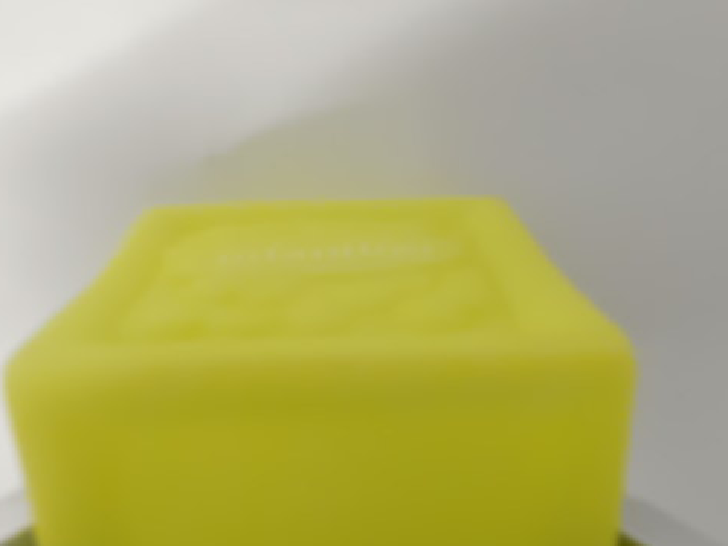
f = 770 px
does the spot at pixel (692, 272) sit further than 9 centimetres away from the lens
yes

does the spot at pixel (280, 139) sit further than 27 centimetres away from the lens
no

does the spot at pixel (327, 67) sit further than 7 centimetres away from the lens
yes

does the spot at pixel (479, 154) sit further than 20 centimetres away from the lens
no

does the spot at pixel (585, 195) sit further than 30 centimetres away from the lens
no

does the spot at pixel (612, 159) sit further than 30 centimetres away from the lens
no

